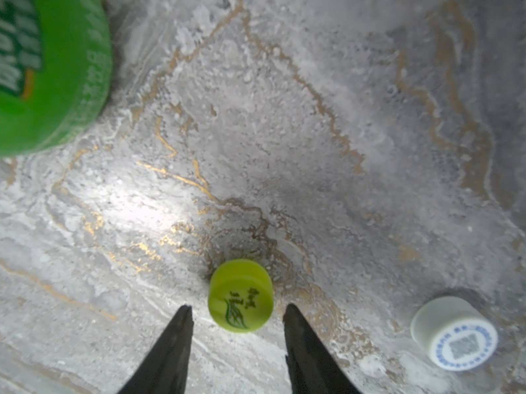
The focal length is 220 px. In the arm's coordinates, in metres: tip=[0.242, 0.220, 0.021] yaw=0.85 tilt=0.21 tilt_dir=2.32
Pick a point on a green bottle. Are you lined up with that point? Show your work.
Green bottle: pixel (22, 55)
Going straight down, the gripper lands at: (240, 318)
Gap right in the image ≈ -0.049 m
Gap up in the image ≈ 0.087 m
Image right, in the arm's axes = (cos(yaw), sin(yaw)) = (cos(0.85), sin(0.85)) = (0.660, 0.751)
Image up, in the arm's axes = (-sin(yaw), cos(yaw)) = (-0.751, 0.660)
Move = gap right × image right + gap up × image up = -0.049 × (0.660, 0.751) + 0.087 × (-0.751, 0.660) = (-0.098, 0.021) m
Goal = tip + move = (0.242, 0.220) + (-0.098, 0.021) = (0.144, 0.241) m
Distance to move = √((-0.098)² + 0.021²) = 0.100 m
Lined up (within 0.02 m)? 0.100 ≥ 0.02, so no
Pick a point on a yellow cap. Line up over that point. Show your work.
Yellow cap: pixel (241, 286)
Going straight down, the gripper lands at: (240, 318)
Gap right in the image ≈ 0.000 m
Gap up in the image ≈ 0.017 m
Image right, in the arm's axes = (cos(yaw), sin(yaw)) = (cos(0.85), sin(0.85)) = (0.660, 0.751)
Image up, in the arm's axes = (-sin(yaw), cos(yaw)) = (-0.751, 0.660)
Move = gap right × image right + gap up × image up = 0.000 × (0.660, 0.751) + 0.017 × (-0.751, 0.660) = (-0.013, 0.011) m
Goal = tip + move = (0.242, 0.220) + (-0.013, 0.011) = (0.229, 0.231) m
Distance to move = √((-0.013)² + 0.011²) = 0.017 m
Lined up already (within 0.02 m)? 0.017 < 0.02, so yes
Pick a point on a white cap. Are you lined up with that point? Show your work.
White cap: pixel (456, 335)
Going straight down, the gripper lands at: (240, 318)
Gap right in the image ≈ 0.095 m
Gap up in the image ≈ -0.008 m
Image right, in the arm's axes = (cos(yaw), sin(yaw)) = (cos(0.85), sin(0.85)) = (0.660, 0.751)
Image up, in the arm's axes = (-sin(yaw), cos(yaw)) = (-0.751, 0.660)
Move = gap right × image right + gap up × image up = 0.095 × (0.660, 0.751) + (-0.008) × (-0.751, 0.660) = (0.069, 0.066) m
Goal = tip + move = (0.242, 0.220) + (0.069, 0.066) = (0.311, 0.286) m
Distance to move = √(0.069² + 0.066²) = 0.095 m
Lined up (within 0.02 m)? 0.095 ≥ 0.02, so no
